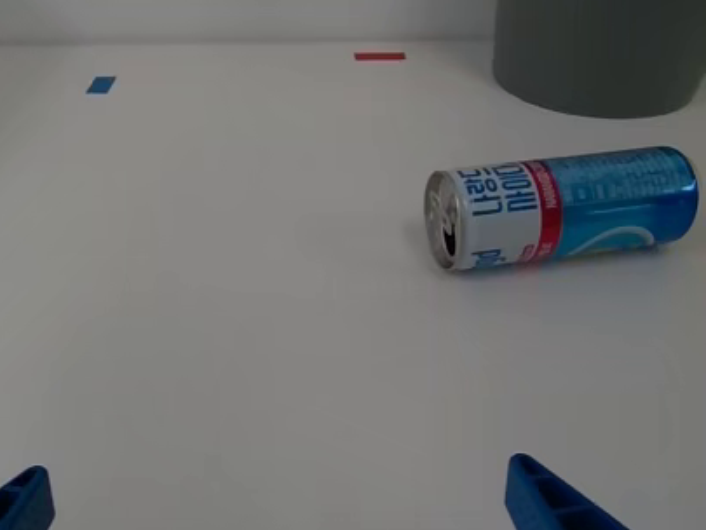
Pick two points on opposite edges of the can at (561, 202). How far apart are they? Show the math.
Real size ≈ 5.2 cm
Opposite edges: (556, 158), (568, 259)
Size in the image = √((568 - 556)² + (259 - 158)²) = 102 px
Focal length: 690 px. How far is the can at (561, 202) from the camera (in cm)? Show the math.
Distance from the camera = focal length × real size / size in the image = 690 × 5.2 / 102 = 35.2 cm
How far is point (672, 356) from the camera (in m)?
0.310
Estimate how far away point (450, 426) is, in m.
0.284
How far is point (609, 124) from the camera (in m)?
0.497
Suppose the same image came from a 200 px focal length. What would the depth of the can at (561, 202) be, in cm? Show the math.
Distance from the camera = focal length × real size / size in the image = 200 × 5.2 / 102 = 10.2 cm
